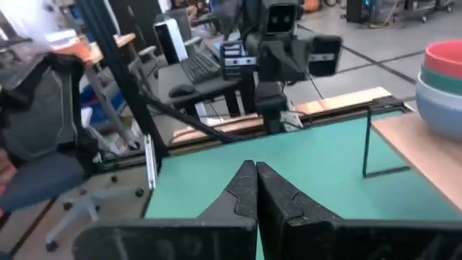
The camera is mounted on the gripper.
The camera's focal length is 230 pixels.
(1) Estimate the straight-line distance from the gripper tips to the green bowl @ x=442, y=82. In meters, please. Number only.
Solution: 0.367
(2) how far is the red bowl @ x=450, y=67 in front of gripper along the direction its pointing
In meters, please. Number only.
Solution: 0.227
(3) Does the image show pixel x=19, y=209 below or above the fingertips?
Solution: below
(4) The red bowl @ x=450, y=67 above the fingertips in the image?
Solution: yes
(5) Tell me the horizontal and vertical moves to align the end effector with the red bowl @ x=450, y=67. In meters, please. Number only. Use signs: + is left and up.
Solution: -0.280, 0.027
